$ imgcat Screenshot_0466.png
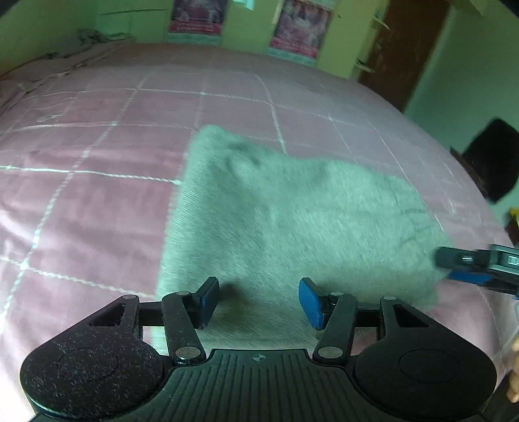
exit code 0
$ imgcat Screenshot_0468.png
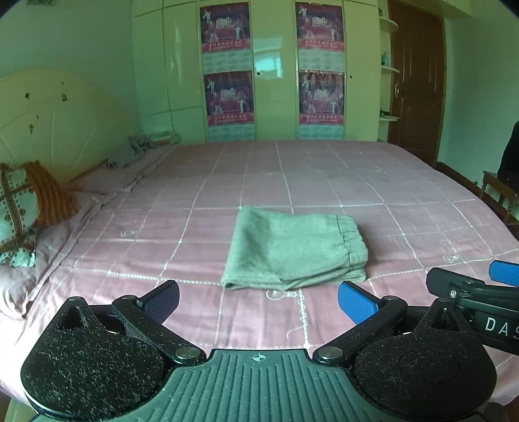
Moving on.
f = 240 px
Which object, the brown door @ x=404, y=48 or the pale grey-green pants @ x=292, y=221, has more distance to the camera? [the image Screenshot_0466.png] brown door
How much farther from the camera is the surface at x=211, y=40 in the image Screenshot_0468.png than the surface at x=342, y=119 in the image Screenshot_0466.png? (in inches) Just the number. 37.6
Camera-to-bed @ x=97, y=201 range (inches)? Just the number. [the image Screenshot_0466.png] 7.4
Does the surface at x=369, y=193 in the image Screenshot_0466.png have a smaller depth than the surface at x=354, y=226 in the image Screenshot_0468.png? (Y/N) Y
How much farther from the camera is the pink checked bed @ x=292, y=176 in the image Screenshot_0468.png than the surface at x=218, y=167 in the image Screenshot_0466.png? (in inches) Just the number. 28.8
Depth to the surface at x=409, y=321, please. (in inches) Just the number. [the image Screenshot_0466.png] 3.0
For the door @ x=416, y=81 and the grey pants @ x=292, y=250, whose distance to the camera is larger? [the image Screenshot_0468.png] door
